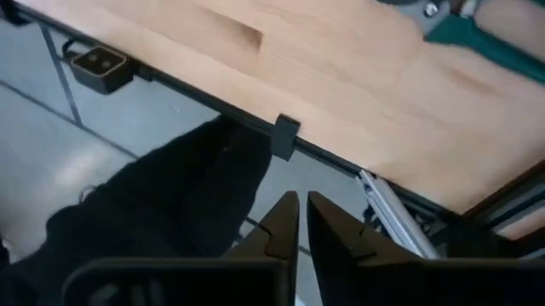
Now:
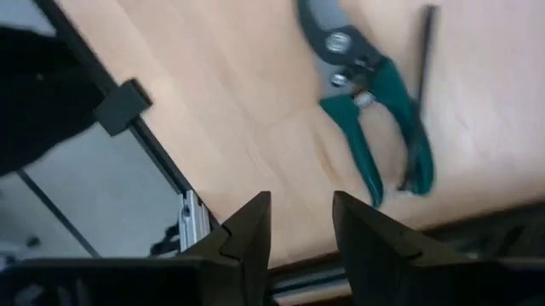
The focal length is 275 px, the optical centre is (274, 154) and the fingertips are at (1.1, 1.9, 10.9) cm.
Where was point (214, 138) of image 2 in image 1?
[357, 122]
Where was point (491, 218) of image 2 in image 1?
out of view
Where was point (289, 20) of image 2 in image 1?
out of view
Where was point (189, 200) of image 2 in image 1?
[365, 178]
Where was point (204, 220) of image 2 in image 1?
[387, 189]
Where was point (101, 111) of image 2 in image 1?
[273, 147]
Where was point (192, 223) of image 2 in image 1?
[377, 194]
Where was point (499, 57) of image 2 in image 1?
out of view
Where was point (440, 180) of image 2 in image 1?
out of view
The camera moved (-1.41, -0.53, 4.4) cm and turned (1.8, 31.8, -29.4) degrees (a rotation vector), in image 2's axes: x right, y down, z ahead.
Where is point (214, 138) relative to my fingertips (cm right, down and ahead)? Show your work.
Same point in image 1: (357, 122)
Lens distortion: small
With the camera's turn undone = (357, 122) rotated by (-1.8, -31.8, 29.4) degrees = (210, 136)
Shift in x = 210 - 214 = -4 px, too small to triangulate
Depth: about 23.8 cm
Right of the camera = (x - centre x) * depth / focal length = (214 - 274) * 23.8 / 275 = -5.2 cm
Down from the camera = (y - centre y) * depth / focal length = (138 - 154) * 23.8 / 275 = -1.4 cm
Offset = (right, down, depth) - fingertips = (-5.2, -1.4, 23.8) - (1.1, 1.9, 10.9) = (-6.3, -3.3, 12.9) cm
Would the fingertips close on that exact spot? no
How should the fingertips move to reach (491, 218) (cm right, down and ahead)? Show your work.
Same point in image 1: out of view, so can't triangulate
Depth: about 19.1 cm
Right of the camera: about 15.3 cm
Down from the camera: about 4.5 cm
Offset = (right, down, depth) - fingertips = (15.3, 4.5, 19.1) - (1.1, 1.9, 10.9) = (14.2, 2.6, 8.2) cm
Would the fingertips close on that exact spot? no
